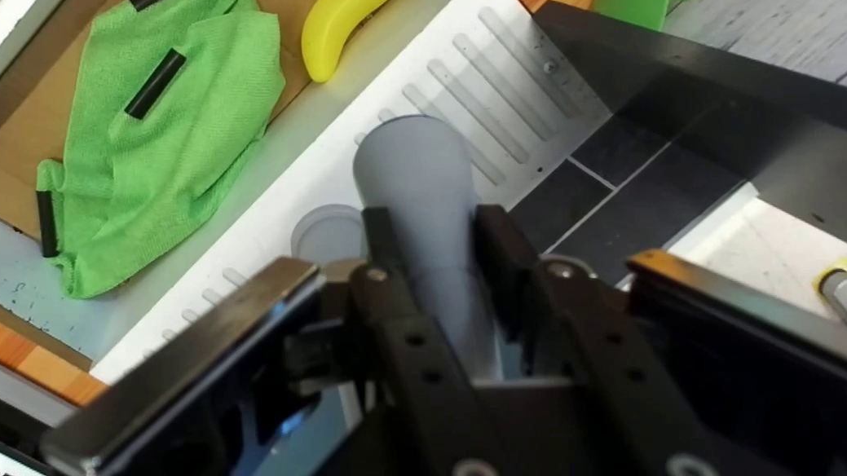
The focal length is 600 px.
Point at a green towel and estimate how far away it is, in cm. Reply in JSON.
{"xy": [138, 185], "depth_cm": 37.7}
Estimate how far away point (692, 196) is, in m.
0.268
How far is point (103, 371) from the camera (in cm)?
36.0
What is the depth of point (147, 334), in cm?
35.3
